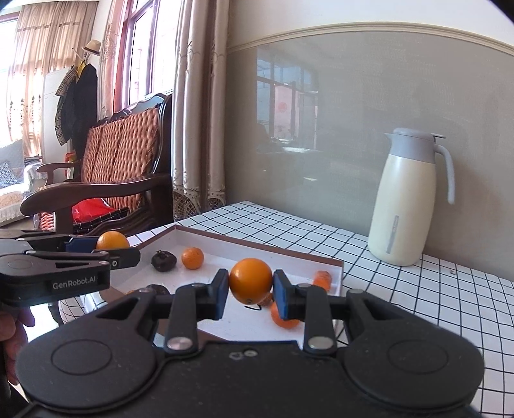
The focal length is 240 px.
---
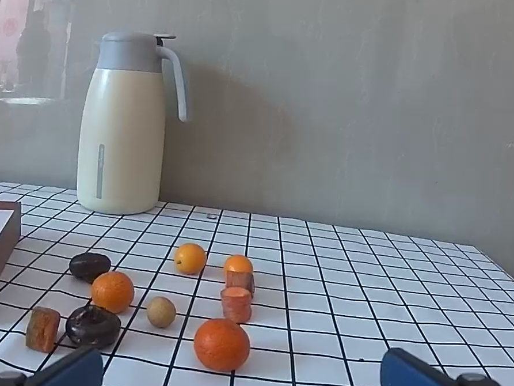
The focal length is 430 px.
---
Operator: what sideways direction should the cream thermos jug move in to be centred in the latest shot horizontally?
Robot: right
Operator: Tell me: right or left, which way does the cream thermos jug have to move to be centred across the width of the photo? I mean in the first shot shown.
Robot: left
